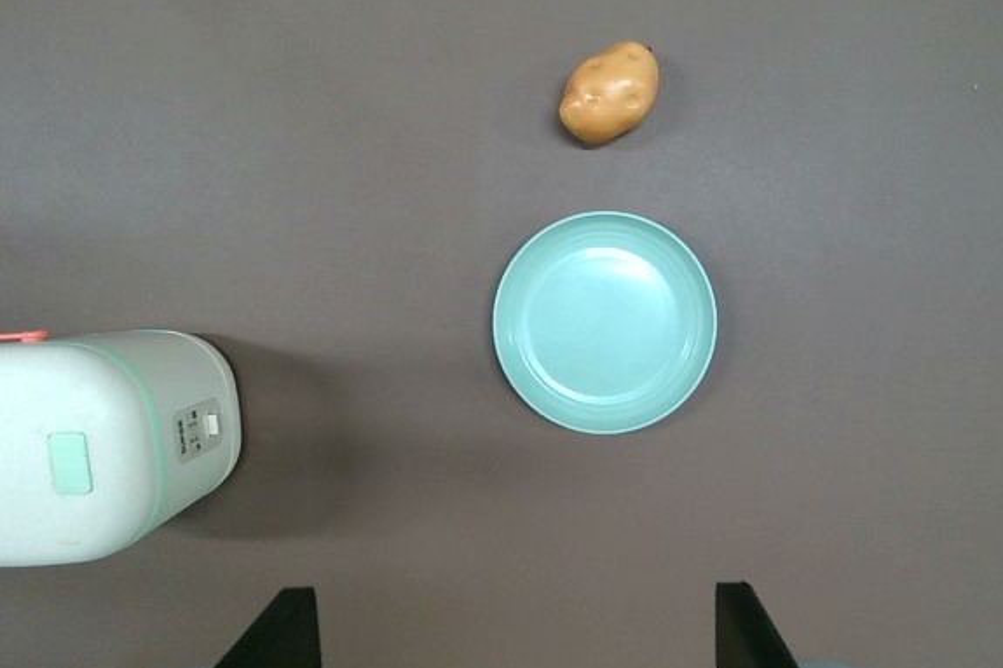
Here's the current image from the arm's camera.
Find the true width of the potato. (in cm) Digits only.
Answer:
6.5
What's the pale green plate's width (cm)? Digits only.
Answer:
20.0
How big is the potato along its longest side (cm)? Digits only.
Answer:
9.2
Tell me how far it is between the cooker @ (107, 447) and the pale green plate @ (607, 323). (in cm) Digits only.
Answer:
39.6
